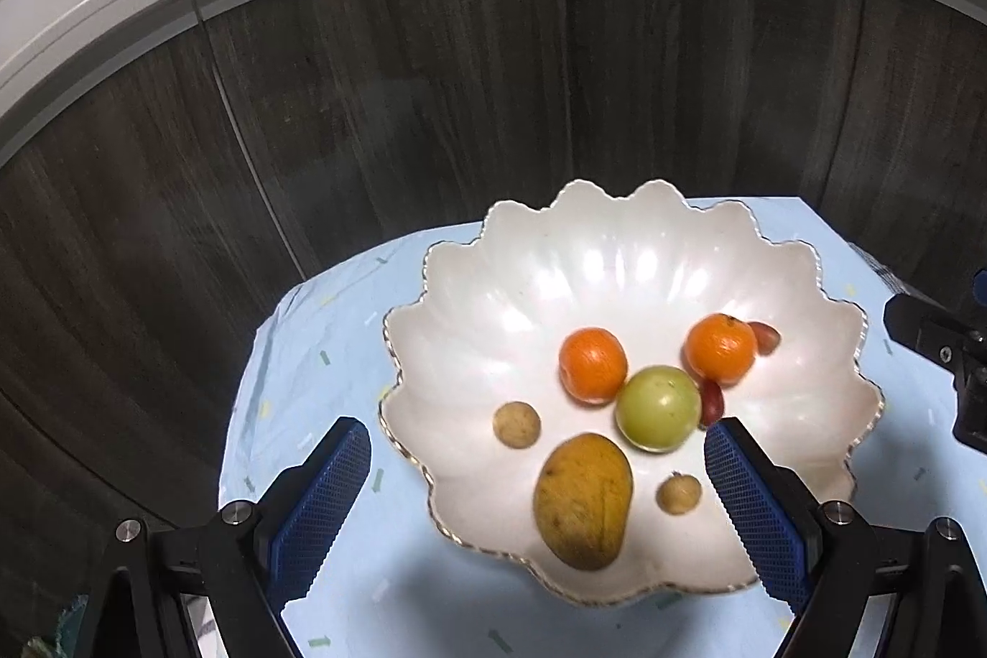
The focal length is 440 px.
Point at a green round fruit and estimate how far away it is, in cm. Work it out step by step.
Location: (659, 408)
Edge pixels: (628, 442), (687, 375)
Size in the image = √((687 - 628)² + (442 - 375)²) = 89 px
True size ≈ 4.8 cm
Distance from the camera = focal length · true size / size in the image = 440 · 4.8 / 89 = 23.7 cm
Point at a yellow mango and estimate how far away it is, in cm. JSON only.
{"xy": [584, 501], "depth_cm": 18.3}
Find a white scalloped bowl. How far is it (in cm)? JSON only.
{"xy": [615, 264], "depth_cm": 32.6}
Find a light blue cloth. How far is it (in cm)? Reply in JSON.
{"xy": [342, 602], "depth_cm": 18.5}
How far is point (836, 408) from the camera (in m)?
0.20
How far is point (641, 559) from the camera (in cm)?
18.1
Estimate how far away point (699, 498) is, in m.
0.20
